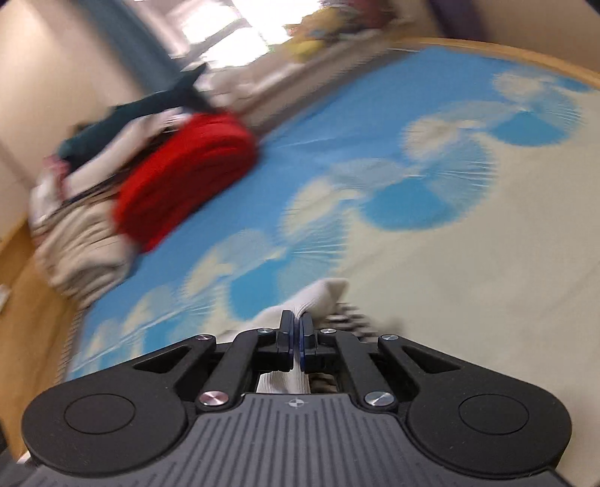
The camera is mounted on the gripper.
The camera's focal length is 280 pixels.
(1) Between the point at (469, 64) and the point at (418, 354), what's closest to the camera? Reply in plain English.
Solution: Going with the point at (418, 354).
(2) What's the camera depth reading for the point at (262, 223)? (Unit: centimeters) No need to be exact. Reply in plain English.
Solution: Estimated at 65 centimetres.
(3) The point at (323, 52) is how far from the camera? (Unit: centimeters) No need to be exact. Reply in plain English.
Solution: Depth: 115 centimetres.
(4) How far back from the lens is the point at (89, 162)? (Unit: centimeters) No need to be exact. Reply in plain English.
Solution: Estimated at 96 centimetres.
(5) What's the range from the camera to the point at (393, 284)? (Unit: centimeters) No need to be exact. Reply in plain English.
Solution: Roughly 35 centimetres from the viewpoint.
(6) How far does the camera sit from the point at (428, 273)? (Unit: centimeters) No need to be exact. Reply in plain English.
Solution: About 33 centimetres from the camera.
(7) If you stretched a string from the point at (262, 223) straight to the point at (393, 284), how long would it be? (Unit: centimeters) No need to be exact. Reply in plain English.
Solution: My estimate is 38 centimetres.
